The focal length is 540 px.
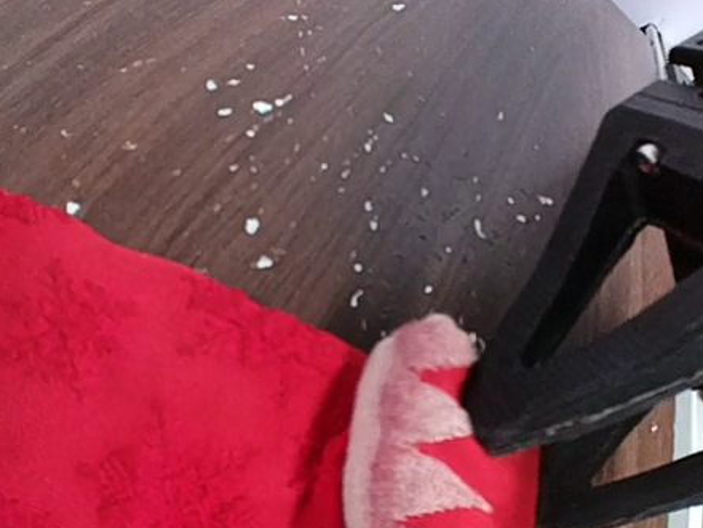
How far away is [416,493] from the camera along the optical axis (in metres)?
0.081

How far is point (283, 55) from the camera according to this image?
159 mm

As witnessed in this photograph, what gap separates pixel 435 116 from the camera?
182mm

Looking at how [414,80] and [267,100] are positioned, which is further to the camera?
[414,80]

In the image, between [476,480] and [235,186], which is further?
[235,186]

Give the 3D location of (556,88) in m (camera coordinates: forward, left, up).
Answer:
(0.252, -0.102, 0.092)

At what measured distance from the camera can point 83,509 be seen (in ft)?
0.251

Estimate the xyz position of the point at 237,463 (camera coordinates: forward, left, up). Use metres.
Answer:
(0.092, 0.022, -0.036)

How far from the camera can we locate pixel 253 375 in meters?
0.100

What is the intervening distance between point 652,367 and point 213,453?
0.249 ft

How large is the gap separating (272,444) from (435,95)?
140 millimetres

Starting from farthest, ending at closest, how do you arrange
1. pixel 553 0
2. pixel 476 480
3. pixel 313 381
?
pixel 553 0 > pixel 313 381 > pixel 476 480

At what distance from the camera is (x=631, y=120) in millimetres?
97

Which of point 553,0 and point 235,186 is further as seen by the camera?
point 553,0

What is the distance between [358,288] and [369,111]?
6.5 centimetres

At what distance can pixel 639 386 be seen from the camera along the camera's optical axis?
73mm

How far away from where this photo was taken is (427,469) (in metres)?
0.083

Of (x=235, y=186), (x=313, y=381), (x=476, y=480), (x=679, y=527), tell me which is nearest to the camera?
(x=476, y=480)

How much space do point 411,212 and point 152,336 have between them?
8.4cm

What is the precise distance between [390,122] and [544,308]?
94 millimetres

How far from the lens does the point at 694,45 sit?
0.095m

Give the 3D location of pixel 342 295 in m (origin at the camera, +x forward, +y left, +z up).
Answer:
(0.128, 0.002, -0.007)

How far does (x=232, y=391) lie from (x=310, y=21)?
13.2 cm
